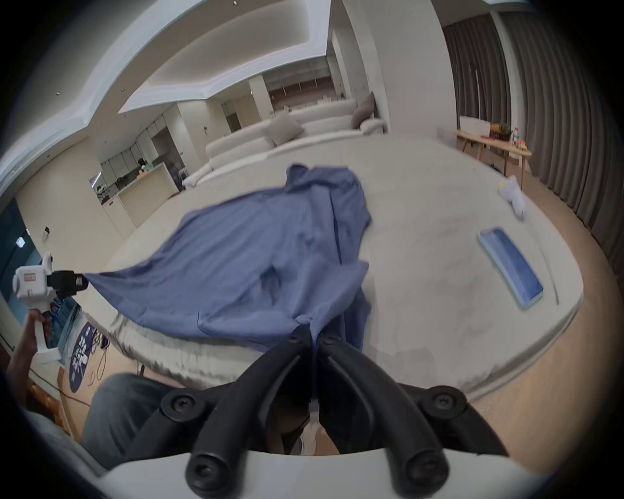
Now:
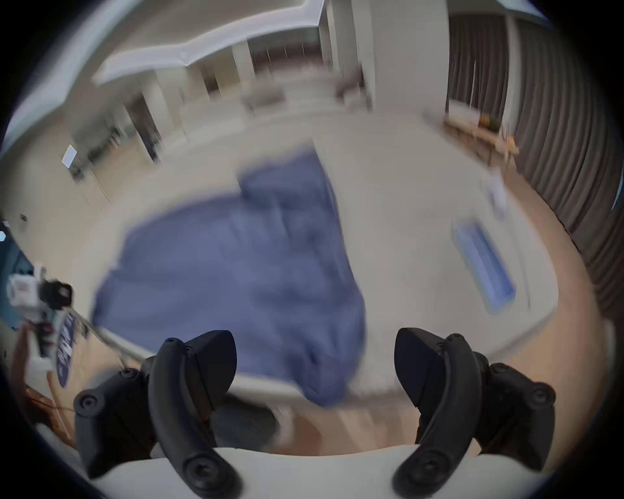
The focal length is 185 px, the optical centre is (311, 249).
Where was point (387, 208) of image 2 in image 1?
[415, 220]
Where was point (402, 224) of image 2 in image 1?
[430, 234]
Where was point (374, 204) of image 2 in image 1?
[402, 218]
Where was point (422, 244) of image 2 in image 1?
[451, 251]
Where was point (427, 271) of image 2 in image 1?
[458, 275]
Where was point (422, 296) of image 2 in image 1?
[456, 298]
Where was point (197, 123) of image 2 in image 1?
[221, 153]
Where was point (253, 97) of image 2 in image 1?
[273, 127]
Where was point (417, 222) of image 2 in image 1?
[443, 232]
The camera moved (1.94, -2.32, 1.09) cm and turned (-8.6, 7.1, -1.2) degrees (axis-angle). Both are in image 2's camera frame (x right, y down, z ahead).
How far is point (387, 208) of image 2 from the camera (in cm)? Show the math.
In image 1: (415, 220)
Lens distortion: too large to triangulate
Depth by eye ≈ 30.9 cm
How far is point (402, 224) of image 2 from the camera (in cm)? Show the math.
In image 1: (430, 234)
Lens distortion: too large to triangulate
Depth by eye ≈ 28.4 cm
